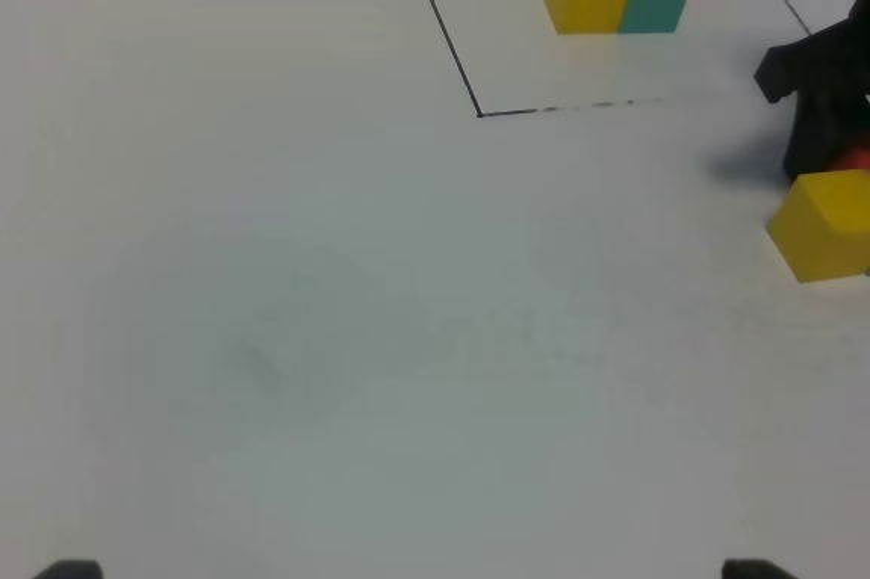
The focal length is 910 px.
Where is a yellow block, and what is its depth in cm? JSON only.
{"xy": [820, 226], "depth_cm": 43.9}
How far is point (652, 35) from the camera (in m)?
0.567
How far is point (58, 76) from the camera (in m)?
0.497
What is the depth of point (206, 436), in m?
0.380
